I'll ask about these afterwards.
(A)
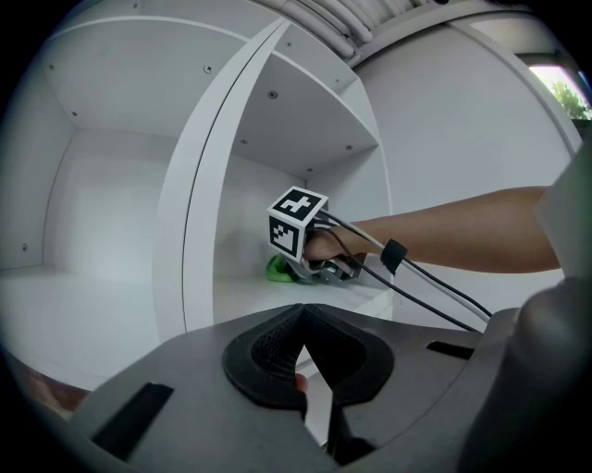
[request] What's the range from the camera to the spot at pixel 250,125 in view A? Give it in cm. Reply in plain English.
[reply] Measured from the camera, the spot at pixel 250,125 in view A is 21.1cm away.
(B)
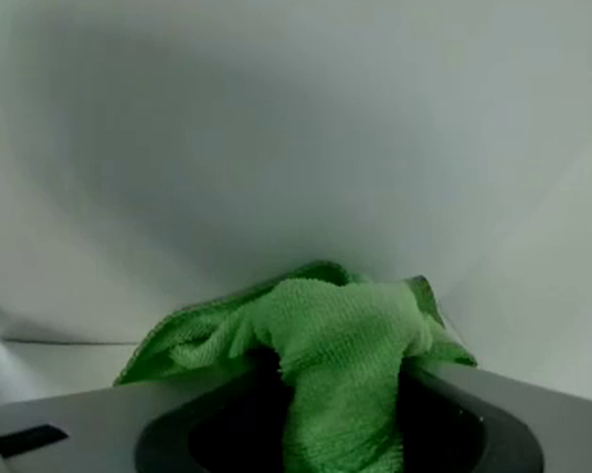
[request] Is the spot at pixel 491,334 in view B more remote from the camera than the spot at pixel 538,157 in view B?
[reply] yep
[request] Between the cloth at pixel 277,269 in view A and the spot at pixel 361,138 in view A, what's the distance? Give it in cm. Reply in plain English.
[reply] The direct distance between the cloth at pixel 277,269 in view A and the spot at pixel 361,138 in view A works out to 32.5cm.
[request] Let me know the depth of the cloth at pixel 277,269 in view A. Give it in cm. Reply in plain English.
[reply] In camera coordinates, the cloth at pixel 277,269 in view A has a depth of 29.7cm.
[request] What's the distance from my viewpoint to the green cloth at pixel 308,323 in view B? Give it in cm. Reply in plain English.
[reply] The distance from the camera to the green cloth at pixel 308,323 in view B is 8.3cm.
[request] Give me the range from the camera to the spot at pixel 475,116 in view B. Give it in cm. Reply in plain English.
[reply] The spot at pixel 475,116 in view B lies at roughly 8.0cm from the camera.
